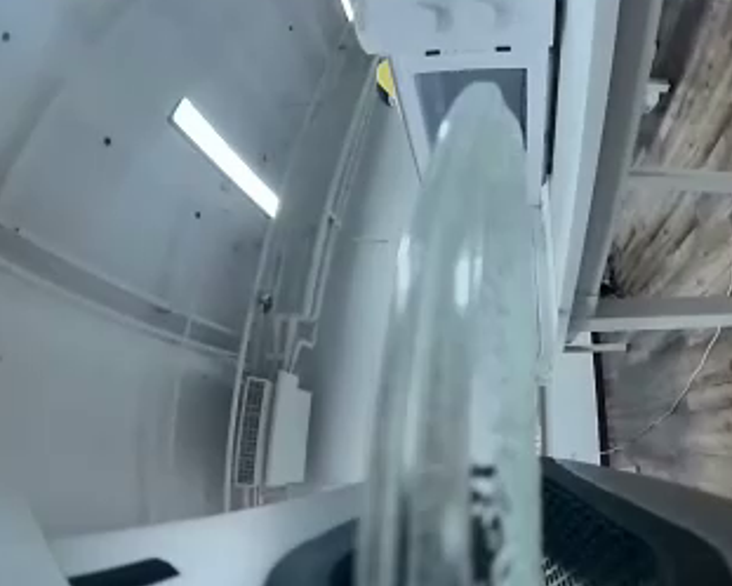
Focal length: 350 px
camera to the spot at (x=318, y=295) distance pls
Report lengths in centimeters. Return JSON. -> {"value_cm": 395.7}
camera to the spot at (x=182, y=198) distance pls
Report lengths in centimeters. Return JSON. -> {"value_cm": 337.7}
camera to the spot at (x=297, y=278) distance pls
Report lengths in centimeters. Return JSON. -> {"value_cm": 399.7}
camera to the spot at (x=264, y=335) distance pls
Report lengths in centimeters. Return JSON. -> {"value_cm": 369.6}
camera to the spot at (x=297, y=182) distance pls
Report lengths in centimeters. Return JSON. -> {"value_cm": 430.4}
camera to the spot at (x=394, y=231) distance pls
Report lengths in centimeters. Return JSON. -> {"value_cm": 422.3}
